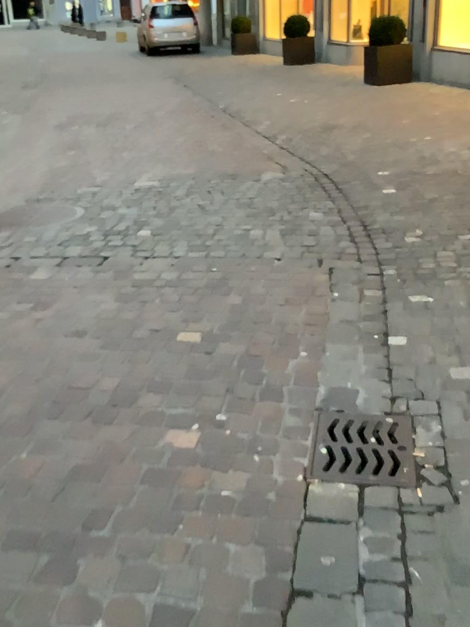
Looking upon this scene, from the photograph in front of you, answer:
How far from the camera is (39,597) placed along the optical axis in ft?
5.83

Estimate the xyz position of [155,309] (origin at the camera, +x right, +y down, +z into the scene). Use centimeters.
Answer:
(-37, -2, 343)

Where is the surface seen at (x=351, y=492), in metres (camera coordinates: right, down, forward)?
(0.33, 0.51, 2.16)

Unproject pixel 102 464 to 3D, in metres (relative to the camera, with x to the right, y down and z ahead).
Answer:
(-0.40, 0.46, 2.30)

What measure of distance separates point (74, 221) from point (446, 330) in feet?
8.77

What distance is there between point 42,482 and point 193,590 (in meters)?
0.65

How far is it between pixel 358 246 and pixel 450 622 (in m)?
2.80

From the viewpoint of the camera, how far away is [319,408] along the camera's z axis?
2620mm

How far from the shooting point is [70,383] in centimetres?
278

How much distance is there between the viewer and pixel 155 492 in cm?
216

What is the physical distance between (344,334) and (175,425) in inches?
39.0

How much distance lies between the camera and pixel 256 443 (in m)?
2.40

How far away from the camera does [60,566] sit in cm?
188

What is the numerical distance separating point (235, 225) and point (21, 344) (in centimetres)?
195

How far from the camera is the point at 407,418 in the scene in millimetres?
2534

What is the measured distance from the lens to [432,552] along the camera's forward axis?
1902mm

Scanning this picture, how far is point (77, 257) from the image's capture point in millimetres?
4210
